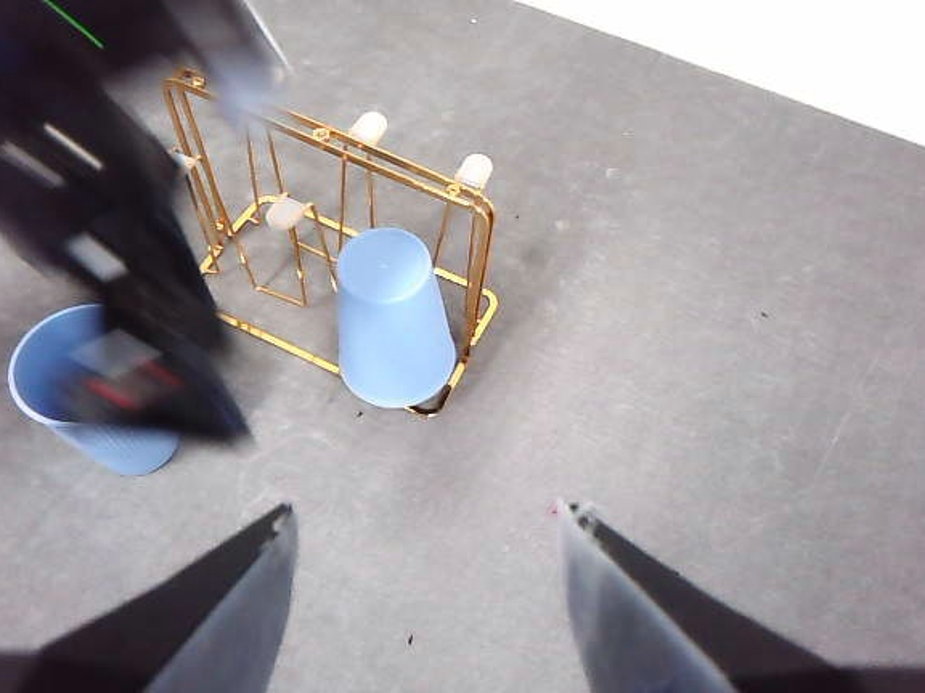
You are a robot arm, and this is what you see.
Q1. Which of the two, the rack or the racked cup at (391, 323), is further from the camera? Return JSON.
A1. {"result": "rack"}

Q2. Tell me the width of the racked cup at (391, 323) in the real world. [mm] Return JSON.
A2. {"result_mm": 68}

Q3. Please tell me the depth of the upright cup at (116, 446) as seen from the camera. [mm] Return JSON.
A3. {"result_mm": 448}

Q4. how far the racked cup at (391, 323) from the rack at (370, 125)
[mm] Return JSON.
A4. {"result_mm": 163}

